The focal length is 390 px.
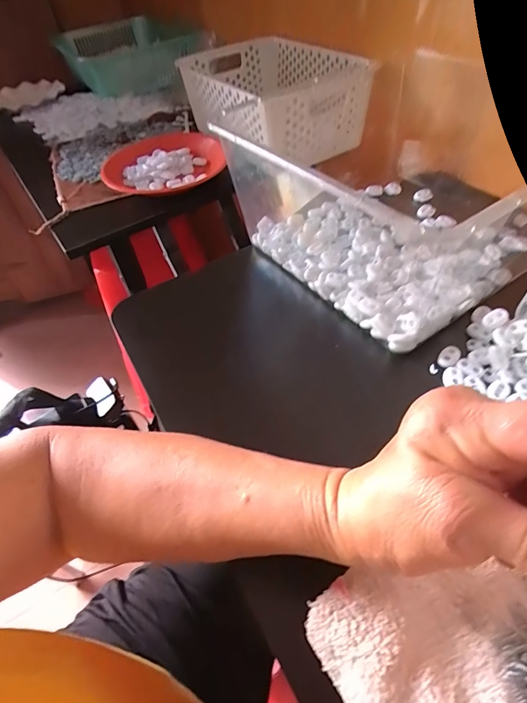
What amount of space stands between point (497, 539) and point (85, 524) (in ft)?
0.742

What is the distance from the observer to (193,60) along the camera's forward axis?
0.698m

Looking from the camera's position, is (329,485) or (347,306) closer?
(329,485)

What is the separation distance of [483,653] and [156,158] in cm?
69.3

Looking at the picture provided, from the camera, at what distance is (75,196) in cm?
62.0

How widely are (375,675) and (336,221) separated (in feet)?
1.470

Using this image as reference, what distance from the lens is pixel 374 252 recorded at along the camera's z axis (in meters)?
0.433

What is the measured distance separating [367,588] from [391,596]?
0.014m

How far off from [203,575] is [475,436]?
1.118 feet

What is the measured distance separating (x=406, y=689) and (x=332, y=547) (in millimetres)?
78

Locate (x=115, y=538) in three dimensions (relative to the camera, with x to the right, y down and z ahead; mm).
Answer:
(-92, 116, 245)

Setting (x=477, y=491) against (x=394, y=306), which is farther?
(x=394, y=306)

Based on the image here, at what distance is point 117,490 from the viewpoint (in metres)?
0.240

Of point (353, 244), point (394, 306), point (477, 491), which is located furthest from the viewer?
point (353, 244)

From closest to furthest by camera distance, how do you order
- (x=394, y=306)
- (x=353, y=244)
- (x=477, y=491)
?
(x=477, y=491) → (x=394, y=306) → (x=353, y=244)

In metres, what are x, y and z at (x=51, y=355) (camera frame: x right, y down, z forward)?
(-0.912, 0.019, 1.694)

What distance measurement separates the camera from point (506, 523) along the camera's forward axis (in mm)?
143

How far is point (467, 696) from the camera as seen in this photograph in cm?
19.4

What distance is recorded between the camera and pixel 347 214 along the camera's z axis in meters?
0.510

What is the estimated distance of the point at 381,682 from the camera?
194 mm

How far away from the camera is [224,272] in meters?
0.479

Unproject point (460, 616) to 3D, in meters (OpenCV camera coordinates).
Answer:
(0.108, 0.146, 0.217)

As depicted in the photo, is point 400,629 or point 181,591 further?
point 181,591
